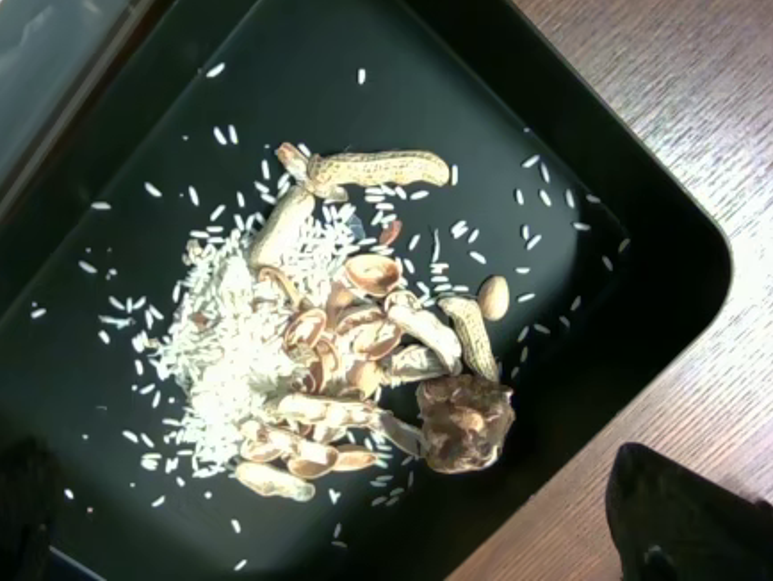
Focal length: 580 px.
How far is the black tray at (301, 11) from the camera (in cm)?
19.7
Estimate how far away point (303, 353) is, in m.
0.213
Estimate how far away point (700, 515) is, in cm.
7.1
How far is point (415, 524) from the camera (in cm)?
23.3
